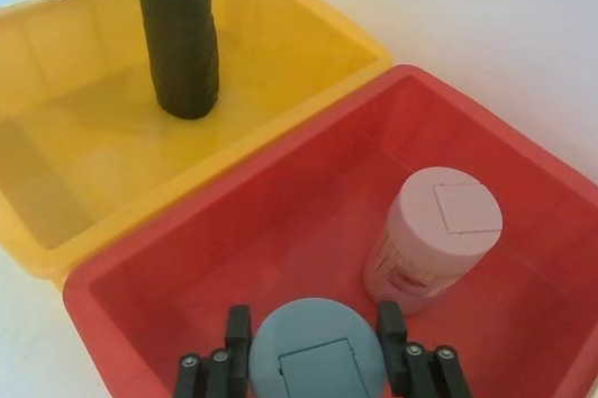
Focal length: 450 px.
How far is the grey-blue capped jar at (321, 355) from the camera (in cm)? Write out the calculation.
True span ≈ 4.6 cm
Opposite edges: (250, 359), (381, 352)
Span in pixels = √((381 - 250)² + (359 - 352)²) = 131 px
Distance = focal length × true span / span in pixels = 450 × 4.6 / 131 = 15.8 cm
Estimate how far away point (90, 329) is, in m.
0.169
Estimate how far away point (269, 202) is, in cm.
25.4
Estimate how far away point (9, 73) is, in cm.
28.3
